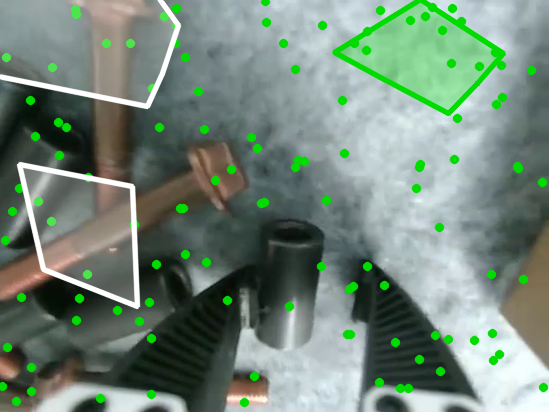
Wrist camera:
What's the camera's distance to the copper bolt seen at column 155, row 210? 0.102 m
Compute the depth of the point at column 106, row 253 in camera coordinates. 0.121 m
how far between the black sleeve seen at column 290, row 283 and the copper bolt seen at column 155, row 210 0.041 m
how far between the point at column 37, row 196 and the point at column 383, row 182 0.093 m
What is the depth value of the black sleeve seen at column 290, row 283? 0.108 m
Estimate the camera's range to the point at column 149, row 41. 0.097 m
